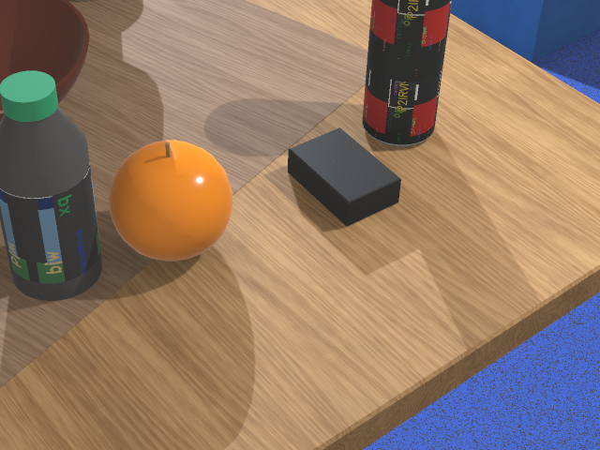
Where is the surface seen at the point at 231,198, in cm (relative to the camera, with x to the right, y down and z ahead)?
(-4.3, -1.7, 69.5)

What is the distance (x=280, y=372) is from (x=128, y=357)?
89mm

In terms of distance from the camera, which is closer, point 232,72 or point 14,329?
point 14,329

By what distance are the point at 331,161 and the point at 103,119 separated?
0.591 ft

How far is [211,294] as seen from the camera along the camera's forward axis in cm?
69.2

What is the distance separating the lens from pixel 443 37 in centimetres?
75.5

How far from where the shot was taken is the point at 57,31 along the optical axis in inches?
33.29

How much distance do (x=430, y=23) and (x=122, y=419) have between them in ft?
1.062

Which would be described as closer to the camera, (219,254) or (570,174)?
(219,254)

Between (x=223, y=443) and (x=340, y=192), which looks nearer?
(x=223, y=443)

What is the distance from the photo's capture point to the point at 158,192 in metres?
0.664

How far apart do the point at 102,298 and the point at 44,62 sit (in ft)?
0.798

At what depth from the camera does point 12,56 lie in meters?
0.859

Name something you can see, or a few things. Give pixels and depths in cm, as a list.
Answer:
- bottle [46,192]: 62.7 cm

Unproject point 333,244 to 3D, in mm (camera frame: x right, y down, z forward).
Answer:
(22, 12, 729)

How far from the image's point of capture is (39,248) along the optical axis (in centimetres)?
65.4

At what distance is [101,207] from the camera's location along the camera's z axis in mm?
748

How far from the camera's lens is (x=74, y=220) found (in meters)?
0.651
